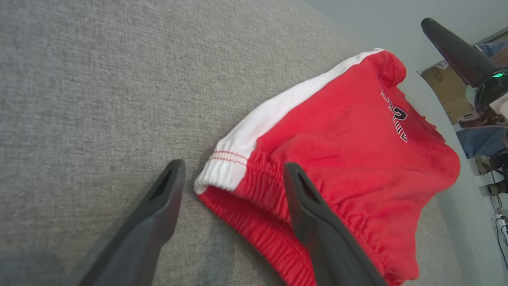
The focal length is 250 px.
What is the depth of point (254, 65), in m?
0.167
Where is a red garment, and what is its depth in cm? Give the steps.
Position in the image: (340, 125)
Endpoints: (274, 97), (416, 277)
Size in pixels = √((416 − 274)² + (277 − 97)²) = 229 px
Physical size ≈ 14.7 cm
Depth = focal length × physical size / size in pixels = 250 × 14.7 / 229 = 16.0 cm
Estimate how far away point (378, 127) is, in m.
0.209
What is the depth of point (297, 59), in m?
0.203
